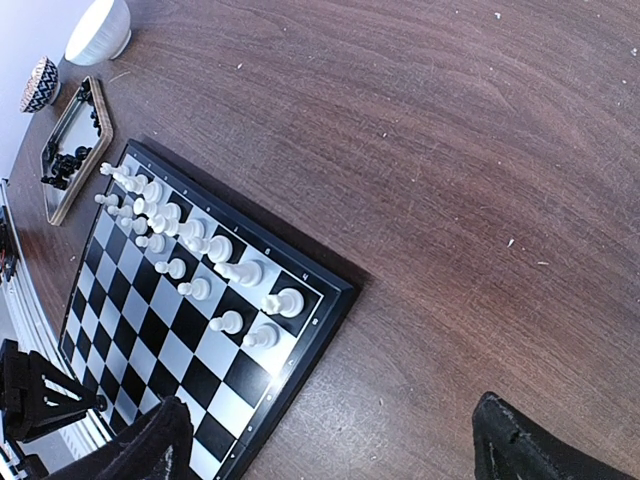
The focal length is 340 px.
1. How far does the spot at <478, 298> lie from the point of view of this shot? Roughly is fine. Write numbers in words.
seven inches
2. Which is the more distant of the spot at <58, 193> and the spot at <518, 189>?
the spot at <58, 193>
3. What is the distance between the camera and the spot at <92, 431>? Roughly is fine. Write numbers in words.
twelve inches
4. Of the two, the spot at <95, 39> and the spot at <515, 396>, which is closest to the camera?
the spot at <515, 396>
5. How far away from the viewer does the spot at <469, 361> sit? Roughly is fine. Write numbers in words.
seven inches
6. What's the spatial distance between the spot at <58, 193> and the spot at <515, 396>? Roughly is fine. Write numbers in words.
twenty-three inches
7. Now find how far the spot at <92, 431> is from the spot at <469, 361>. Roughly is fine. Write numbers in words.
seventeen inches
